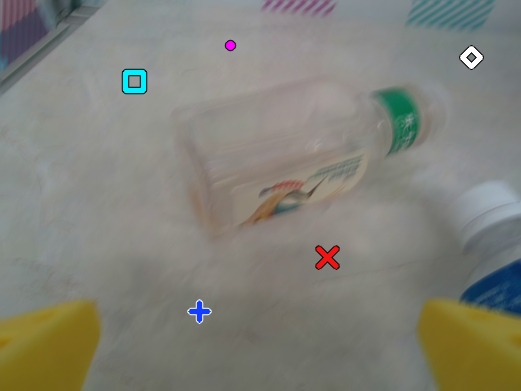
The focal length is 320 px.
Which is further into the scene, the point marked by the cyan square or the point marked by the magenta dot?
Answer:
the point marked by the magenta dot
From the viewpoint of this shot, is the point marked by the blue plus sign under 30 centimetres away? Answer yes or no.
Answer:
yes
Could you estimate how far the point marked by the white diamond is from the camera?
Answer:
~32.2 centimetres
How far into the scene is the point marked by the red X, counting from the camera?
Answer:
~17.2 centimetres
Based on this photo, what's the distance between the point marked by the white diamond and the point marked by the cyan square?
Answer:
~33.1 centimetres
